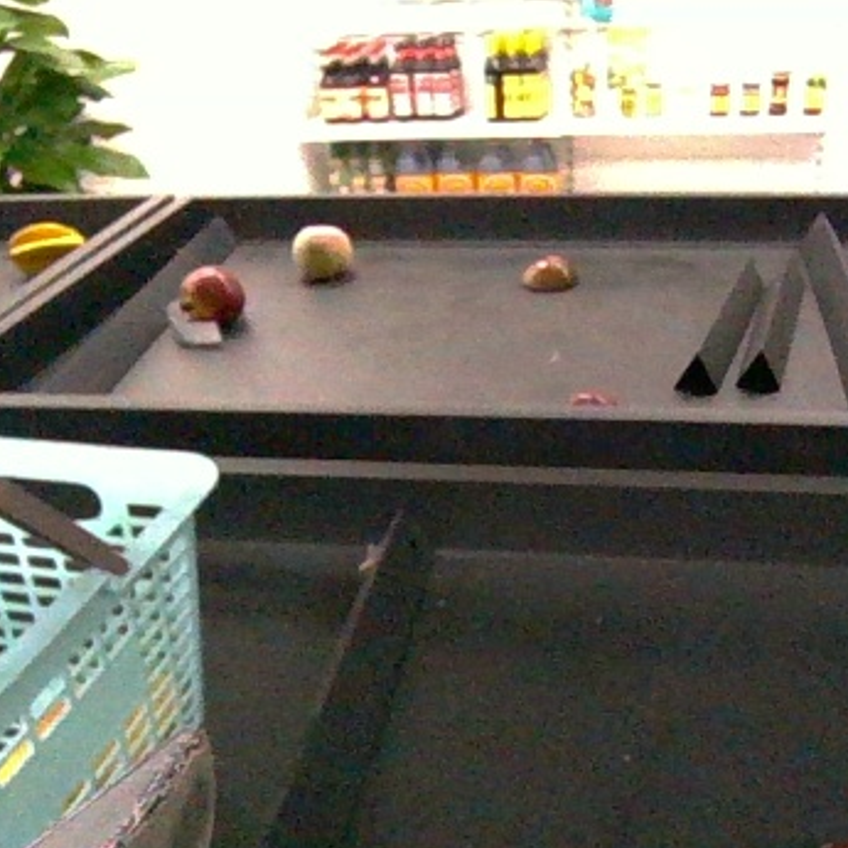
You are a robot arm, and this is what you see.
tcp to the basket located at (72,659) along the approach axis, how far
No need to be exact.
About 310 mm.
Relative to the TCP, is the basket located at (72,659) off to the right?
No.
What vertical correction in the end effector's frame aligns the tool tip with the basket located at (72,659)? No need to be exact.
Down: 216 mm.
